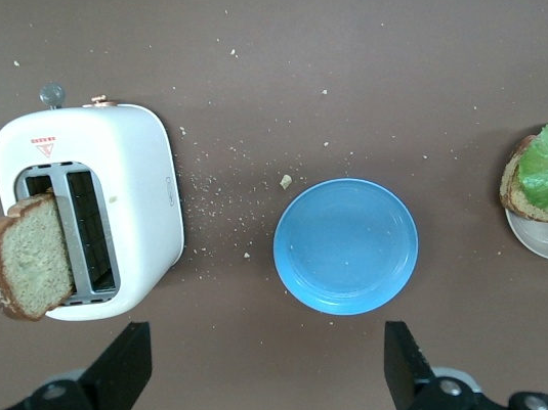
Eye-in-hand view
Does the end effector need a leftward or rightward shift to align with the blue plate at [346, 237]? Answer: Easy: right.
If the end effector travels 20 cm straight along where it's pointed, does it stop short of the blue plate? Answer: Yes
Where's the toaster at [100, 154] relative to the claw, left or right? Answer: Easy: left.
Does the TCP fall short of the toaster after 12 cm along its heading? Answer: Yes
